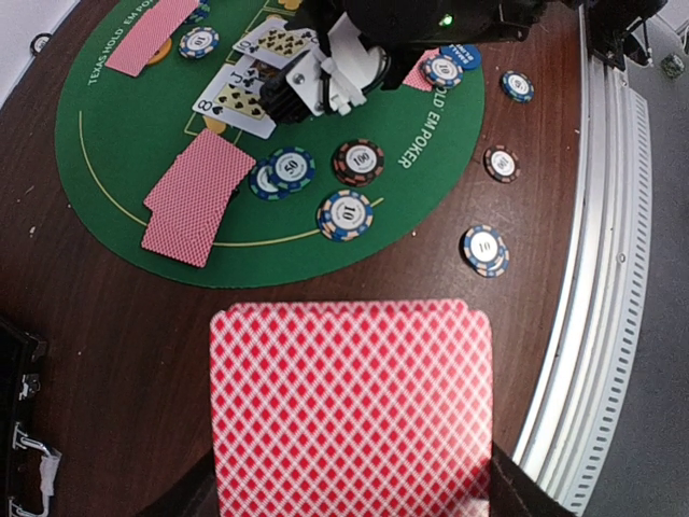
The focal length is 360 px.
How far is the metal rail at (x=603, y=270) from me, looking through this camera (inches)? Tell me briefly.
Close to 12.7 inches.
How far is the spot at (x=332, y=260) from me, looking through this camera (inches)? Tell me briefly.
Close to 11.7 inches.
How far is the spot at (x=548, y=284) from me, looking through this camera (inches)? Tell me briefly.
Close to 12.5 inches.
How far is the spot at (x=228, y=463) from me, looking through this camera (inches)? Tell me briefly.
Close to 2.7 inches.
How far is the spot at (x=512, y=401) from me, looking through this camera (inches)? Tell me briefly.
Close to 11.7 inches.
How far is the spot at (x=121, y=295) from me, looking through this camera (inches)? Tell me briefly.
Close to 10.8 inches.
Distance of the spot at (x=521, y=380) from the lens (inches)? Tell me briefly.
11.8 inches or so.
